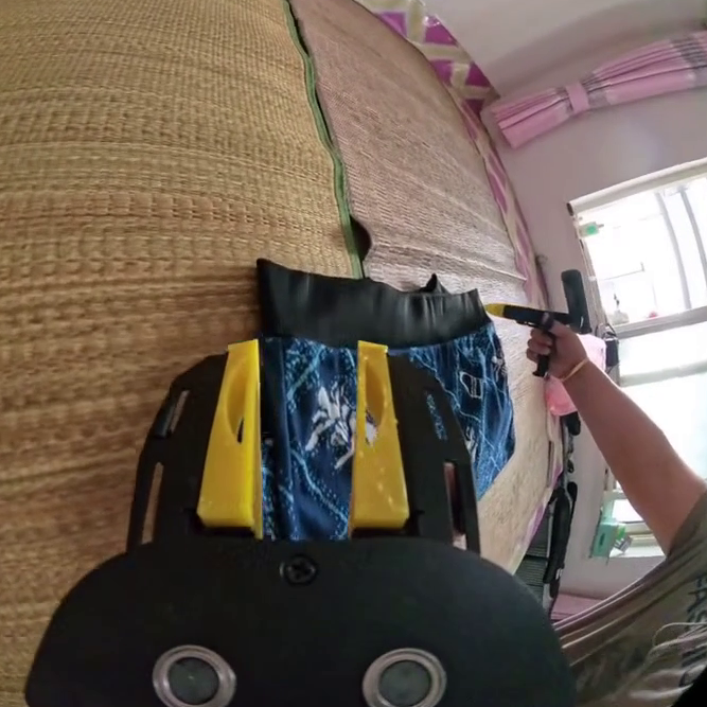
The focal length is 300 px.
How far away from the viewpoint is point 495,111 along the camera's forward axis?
3.834 feet

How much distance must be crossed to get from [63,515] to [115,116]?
0.243m

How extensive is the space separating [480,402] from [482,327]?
0.432 ft

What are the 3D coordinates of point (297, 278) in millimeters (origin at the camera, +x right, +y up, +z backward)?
(-39, 54, -206)

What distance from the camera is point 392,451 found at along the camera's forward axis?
8.0cm

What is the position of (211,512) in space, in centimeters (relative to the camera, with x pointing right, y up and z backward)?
(-3.2, -3.8, -6.0)

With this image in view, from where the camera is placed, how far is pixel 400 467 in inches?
2.99

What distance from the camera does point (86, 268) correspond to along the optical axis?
108mm

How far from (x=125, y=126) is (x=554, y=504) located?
1900mm

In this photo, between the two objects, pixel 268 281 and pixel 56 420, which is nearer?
pixel 56 420

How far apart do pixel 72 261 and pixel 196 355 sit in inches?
3.43

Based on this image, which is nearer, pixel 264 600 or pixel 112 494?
pixel 264 600

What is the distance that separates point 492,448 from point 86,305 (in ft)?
1.584

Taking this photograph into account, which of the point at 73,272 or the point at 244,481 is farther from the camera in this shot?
the point at 73,272

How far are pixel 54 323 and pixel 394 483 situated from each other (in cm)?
16.1

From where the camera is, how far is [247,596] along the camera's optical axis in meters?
0.041

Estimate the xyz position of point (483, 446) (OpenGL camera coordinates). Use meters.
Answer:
(0.181, -0.126, -0.383)

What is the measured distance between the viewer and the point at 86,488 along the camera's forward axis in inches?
3.79

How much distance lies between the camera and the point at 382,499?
0.069 m

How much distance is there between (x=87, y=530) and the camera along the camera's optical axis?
91mm

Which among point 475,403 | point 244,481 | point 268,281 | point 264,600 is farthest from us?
point 475,403

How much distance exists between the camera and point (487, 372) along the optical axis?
1.372ft

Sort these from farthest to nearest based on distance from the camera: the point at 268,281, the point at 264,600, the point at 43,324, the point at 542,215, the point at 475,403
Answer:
the point at 542,215, the point at 475,403, the point at 268,281, the point at 43,324, the point at 264,600
